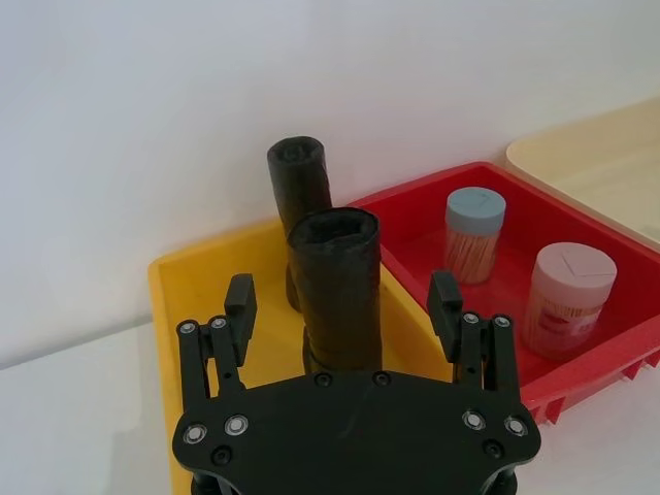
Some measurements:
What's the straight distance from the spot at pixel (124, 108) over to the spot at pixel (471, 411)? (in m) 0.320
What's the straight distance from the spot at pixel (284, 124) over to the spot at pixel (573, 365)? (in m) 0.292
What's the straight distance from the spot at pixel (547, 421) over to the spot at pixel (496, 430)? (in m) 0.226
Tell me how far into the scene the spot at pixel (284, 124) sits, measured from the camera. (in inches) 14.5
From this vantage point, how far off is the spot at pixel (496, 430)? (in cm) 10.4
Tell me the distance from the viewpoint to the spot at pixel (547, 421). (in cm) 28.5
